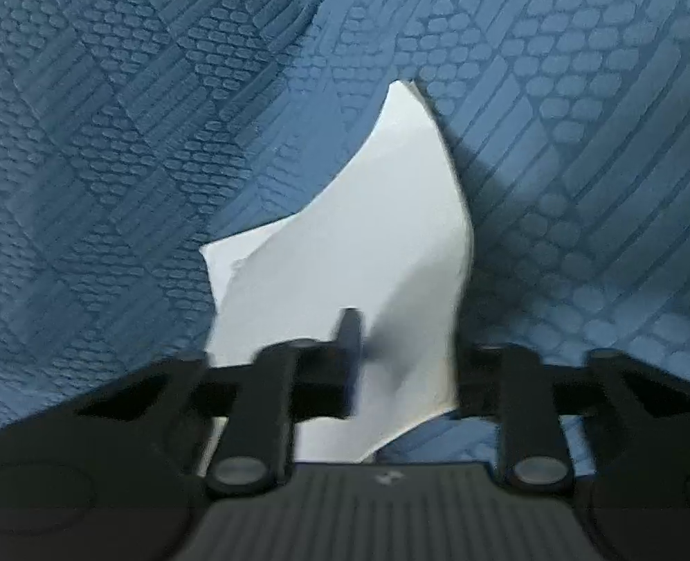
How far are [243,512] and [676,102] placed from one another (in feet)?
0.611

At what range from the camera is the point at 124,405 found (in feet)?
0.269

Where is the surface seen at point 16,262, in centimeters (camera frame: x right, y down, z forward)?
(-27.1, -0.6, 36.9)

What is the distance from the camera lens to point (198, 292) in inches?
17.90

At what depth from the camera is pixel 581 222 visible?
0.631 ft

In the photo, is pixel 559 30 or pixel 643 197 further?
pixel 559 30

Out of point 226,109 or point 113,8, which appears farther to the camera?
point 226,109

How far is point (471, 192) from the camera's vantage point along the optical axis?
0.240 meters

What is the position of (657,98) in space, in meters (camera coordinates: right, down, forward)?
(0.115, -0.065, 0.160)

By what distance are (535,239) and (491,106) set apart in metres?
0.070

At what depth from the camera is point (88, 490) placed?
0.181ft

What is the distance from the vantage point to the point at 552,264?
204 millimetres

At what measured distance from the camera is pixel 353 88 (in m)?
0.331

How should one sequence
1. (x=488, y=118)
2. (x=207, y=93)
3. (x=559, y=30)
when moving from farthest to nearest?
(x=207, y=93)
(x=488, y=118)
(x=559, y=30)

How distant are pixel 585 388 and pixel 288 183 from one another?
33.5 cm

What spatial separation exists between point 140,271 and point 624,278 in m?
0.372

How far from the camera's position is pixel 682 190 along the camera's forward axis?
0.507 ft

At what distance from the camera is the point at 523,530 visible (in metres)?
0.050

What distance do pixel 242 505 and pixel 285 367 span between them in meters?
0.039

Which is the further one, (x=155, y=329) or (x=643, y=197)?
(x=155, y=329)

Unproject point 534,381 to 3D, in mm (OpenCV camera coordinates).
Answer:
(32, 18, 84)

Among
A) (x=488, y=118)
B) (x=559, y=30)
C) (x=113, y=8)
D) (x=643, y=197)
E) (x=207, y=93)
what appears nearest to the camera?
(x=643, y=197)

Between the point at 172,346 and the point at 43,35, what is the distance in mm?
282
